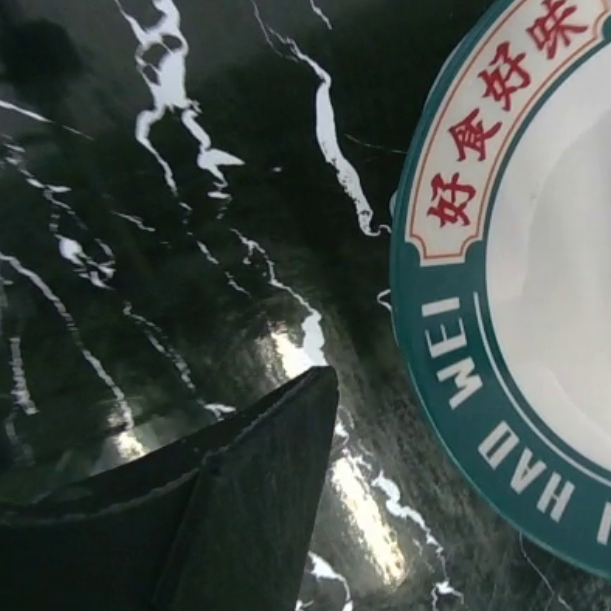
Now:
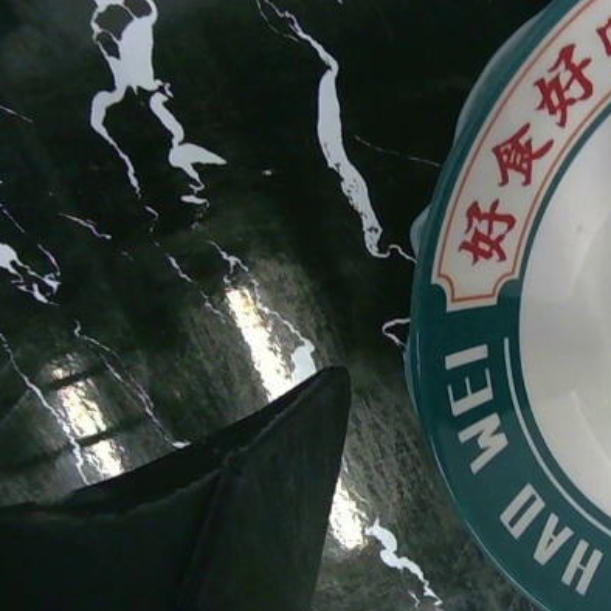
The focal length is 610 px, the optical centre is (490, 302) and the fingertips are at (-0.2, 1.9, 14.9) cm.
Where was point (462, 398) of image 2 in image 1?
[438, 343]
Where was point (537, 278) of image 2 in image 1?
[498, 240]
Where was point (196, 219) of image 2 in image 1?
[221, 211]
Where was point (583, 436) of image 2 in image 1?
[551, 382]
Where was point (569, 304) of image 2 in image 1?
[528, 262]
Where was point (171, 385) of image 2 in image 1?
[205, 355]
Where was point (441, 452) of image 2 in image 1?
[422, 389]
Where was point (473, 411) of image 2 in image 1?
[449, 354]
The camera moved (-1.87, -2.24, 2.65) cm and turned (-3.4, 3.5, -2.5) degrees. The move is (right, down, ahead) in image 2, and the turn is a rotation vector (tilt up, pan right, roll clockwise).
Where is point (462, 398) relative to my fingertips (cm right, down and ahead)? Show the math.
In image 1: (438, 343)
Lens distortion: small
With the camera's turn undone = (438, 343) rotated by (3.4, -3.5, 2.5) degrees = (399, 304)
Disparity in y = 304 - 398 = -94 px
Pixels from centre = 304 - 302 = 2 px
Depth = (focal length * move down - pixels from centre * move ahead) / disparity = (610 * (-2.24) - 2 * 2.65) / (-94) = (-1366.4 - 5.3) / (-94) = -1371.7 / (-94) = 14.6 cm
Right of the camera = (x - centre x) * depth / focal length = (462 - 490) * 14.6 / 610 = -0.7 cm
Down from the camera = (y - centre y) * depth / focal length = (398 - 302) * 14.6 / 610 = 2.3 cm
From the fingertips = (right, down, depth) - fingertips = (-0.7, 2.3, 14.6) - (-0.2, 1.9, 14.9) = (-0.5, 0.4, -0.3) cm
Would closing now pinch that exact spot? yes
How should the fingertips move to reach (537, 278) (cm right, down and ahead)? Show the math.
In image 1: (498, 240)
Lens distortion: small
With the camera's turn undone = (498, 240) rotated by (3.4, -3.5, 2.5) degrees = (464, 203)
Disparity in y = 203 - 278 = -75 px
Pixels from centre = 203 - 302 = -99 px
Depth = (focal length * move down - pixels from centre * move ahead) / disparity = (610 * (-2.24) - (-99) * 2.65) / (-75) = (-1366.4 - (-262.35)) / (-75) = -1104.05 / (-75) = 14.7 cm
Right of the camera = (x - centre x) * depth / focal length = (537 - 490) * 14.7 / 610 = 1.1 cm
Down from the camera = (y - centre y) * depth / focal length = (278 - 302) * 14.7 / 610 = -0.6 cm
From the fingertips = (right, down, depth) - fingertips = (1.1, -0.6, 14.7) - (-0.2, 1.9, 14.9) = (1.3, -2.5, -0.2) cm
Would closing now pinch that exact spot? no
